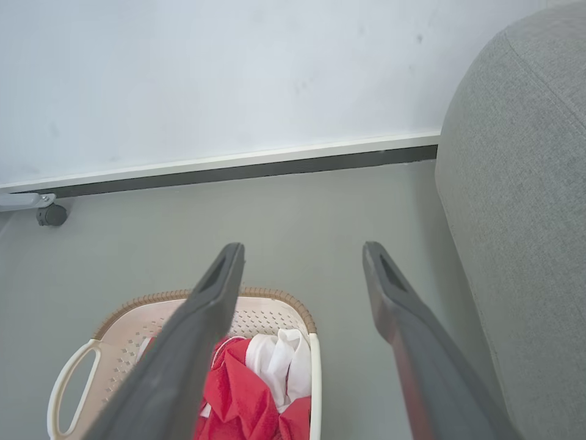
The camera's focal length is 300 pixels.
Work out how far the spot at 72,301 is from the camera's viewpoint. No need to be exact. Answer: 61 centimeters.
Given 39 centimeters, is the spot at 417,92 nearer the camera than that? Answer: No.
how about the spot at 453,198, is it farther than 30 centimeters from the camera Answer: Yes.
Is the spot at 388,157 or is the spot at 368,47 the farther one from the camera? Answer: The spot at 388,157.
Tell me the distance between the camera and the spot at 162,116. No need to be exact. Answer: 62 centimeters.
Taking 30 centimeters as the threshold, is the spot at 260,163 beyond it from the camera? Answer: Yes.
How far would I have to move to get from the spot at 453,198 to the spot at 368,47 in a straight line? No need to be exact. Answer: 27 centimeters.
